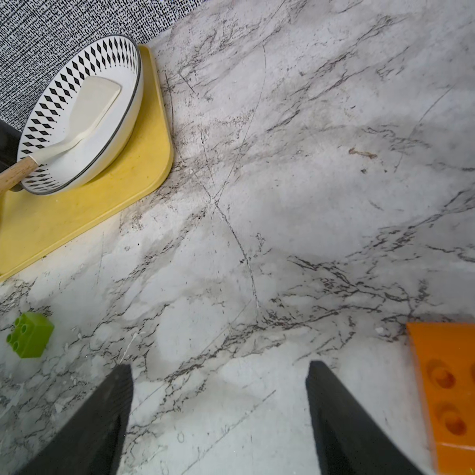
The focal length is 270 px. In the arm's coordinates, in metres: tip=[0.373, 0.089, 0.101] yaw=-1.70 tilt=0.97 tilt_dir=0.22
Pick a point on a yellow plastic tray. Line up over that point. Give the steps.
Yellow plastic tray: at (35, 223)
Spot straight below the gripper: (281, 371)
Offset right in the picture ~ -0.314 m
Offset up in the picture ~ 0.159 m
Picture right, in the arm's axes = (cos(yaw), sin(yaw)) = (cos(-1.70), sin(-1.70)) = (-0.129, -0.992)
Picture up, in the arm's axes = (-sin(yaw), cos(yaw)) = (0.992, -0.129)
Move = offset right * picture right + offset up * picture up = -0.314 * (-0.129, -0.992) + 0.159 * (0.992, -0.129) = (0.198, 0.291) m
New position = tip + move = (0.373, 0.089) + (0.198, 0.291) = (0.571, 0.380) m
Distance to move = sqrt(0.198**2 + 0.291**2) = 0.352 m
Already lined up (within 0.02 m)? 0.352 >= 0.02, so no
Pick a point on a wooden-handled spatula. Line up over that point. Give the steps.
Wooden-handled spatula: at (98, 91)
Spot straight below the gripper: (281, 371)
Offset right in the picture ~ -0.209 m
Offset up in the picture ~ 0.311 m
Picture right, in the arm's axes = (cos(yaw), sin(yaw)) = (cos(-1.70), sin(-1.70)) = (-0.129, -0.992)
Picture up, in the arm's axes = (-sin(yaw), cos(yaw)) = (0.992, -0.129)
Move = offset right * picture right + offset up * picture up = -0.209 * (-0.129, -0.992) + 0.311 * (0.992, -0.129) = (0.335, 0.167) m
New position = tip + move = (0.373, 0.089) + (0.335, 0.167) = (0.708, 0.256) m
Distance to move = sqrt(0.335**2 + 0.167**2) = 0.374 m
Already lined up (within 0.02 m)? 0.374 >= 0.02, so no
